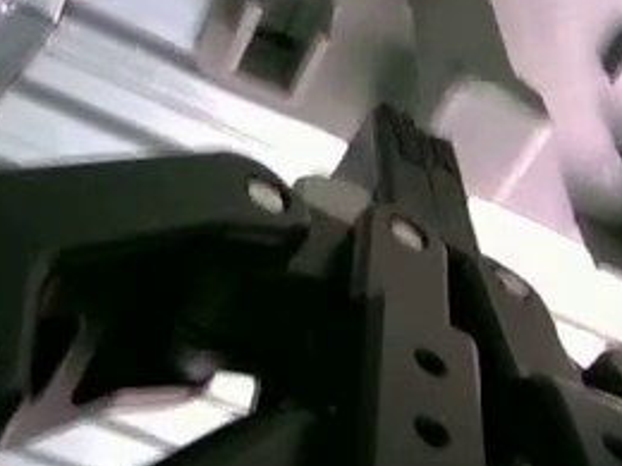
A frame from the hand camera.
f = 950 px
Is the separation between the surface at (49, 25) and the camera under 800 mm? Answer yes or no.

yes

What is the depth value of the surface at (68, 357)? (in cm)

It's about 10.2 cm away.

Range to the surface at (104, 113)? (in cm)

It's 39.0 cm away.

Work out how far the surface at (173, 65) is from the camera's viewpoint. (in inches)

Its depth is about 14.9 in.

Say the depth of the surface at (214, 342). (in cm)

It's roughly 11.3 cm from the lens.

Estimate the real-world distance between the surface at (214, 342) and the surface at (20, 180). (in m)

It's about 0.030 m.

